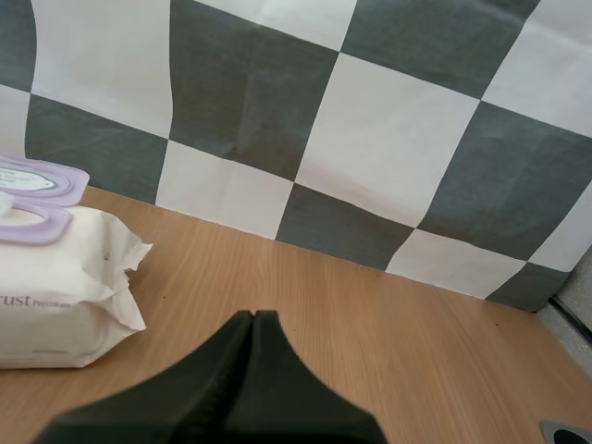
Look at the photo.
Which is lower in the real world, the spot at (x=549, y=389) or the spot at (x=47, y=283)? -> The spot at (x=549, y=389)
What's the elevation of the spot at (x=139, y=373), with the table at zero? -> Approximately 0.0 cm
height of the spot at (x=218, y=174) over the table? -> Approximately 6.3 cm
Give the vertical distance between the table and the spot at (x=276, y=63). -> Approximately 20.5 cm
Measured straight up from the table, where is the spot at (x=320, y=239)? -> Approximately 1.9 cm
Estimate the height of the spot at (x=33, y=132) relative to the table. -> Approximately 4.5 cm
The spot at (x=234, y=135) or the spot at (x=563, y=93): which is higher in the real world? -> The spot at (x=563, y=93)
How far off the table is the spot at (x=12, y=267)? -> Approximately 7.9 cm
